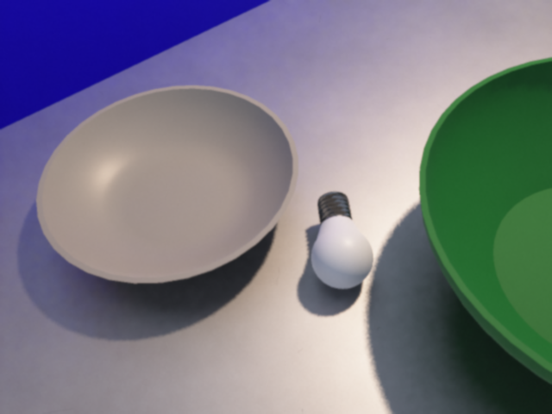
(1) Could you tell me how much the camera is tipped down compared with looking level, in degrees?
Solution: 51°
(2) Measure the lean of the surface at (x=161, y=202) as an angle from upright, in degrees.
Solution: 90°
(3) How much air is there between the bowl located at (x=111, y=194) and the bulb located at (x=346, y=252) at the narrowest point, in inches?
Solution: 0.6 inches
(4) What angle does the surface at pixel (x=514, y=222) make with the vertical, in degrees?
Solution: 90°
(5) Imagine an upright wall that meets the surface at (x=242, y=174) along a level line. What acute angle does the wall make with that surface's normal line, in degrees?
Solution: 22°
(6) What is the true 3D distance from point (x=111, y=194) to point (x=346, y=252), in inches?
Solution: 5.7 inches
